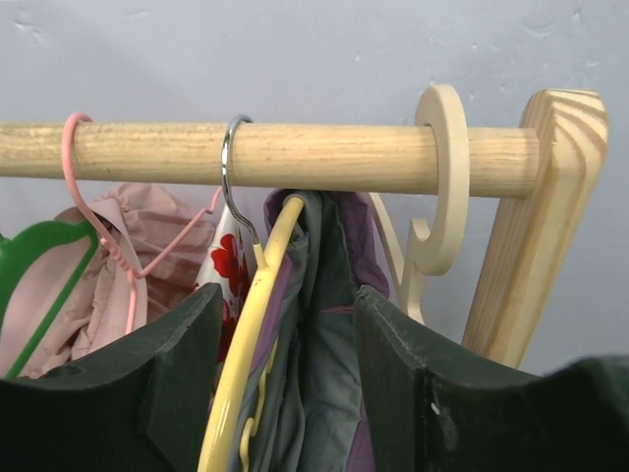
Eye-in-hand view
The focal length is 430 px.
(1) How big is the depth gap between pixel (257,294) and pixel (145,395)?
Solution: 0.128 m.
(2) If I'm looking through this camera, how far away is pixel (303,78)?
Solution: 0.414 m.
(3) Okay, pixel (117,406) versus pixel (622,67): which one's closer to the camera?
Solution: Pixel (117,406).
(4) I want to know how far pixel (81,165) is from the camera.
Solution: 0.192 m.
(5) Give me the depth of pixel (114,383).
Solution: 0.061 m.
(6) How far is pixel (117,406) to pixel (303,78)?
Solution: 0.397 m.
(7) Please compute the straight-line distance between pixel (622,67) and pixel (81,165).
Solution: 0.419 m.
